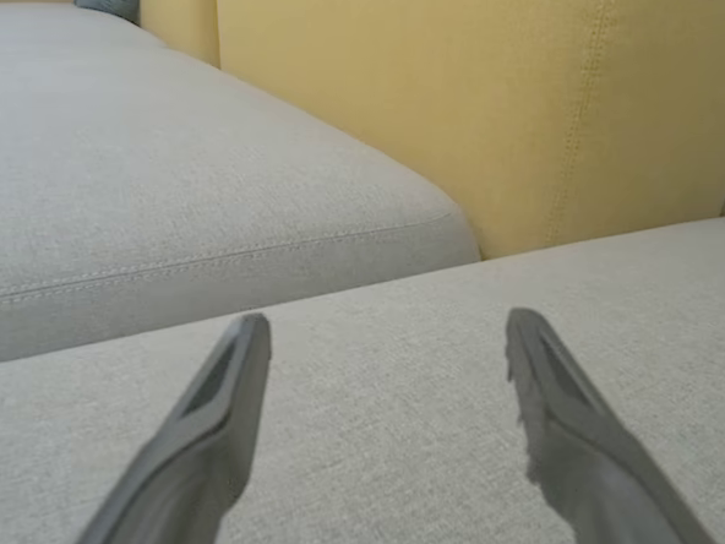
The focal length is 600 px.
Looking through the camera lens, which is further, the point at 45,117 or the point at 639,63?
the point at 45,117

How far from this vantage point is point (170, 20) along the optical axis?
1714 mm

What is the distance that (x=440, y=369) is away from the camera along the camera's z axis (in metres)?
0.271

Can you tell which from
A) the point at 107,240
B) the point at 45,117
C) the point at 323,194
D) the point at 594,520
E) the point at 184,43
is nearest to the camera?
the point at 594,520

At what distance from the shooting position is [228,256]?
0.482 meters

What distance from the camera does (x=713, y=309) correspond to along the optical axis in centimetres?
33.3

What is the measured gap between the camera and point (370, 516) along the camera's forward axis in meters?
0.192

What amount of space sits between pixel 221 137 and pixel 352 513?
0.527 meters

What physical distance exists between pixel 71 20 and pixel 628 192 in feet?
5.609

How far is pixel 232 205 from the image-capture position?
0.520 m

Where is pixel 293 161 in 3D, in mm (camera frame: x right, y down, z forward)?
(-69, -112, 608)

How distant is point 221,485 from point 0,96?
0.874m

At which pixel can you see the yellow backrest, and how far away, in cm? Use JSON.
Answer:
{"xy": [507, 32], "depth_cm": 58.9}

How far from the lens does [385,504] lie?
19.7 centimetres

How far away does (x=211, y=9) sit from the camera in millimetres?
1465

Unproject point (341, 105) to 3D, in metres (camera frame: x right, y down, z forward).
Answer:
(-0.032, -0.251, 0.910)

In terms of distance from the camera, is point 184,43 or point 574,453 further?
point 184,43

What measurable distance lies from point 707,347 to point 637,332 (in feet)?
0.110
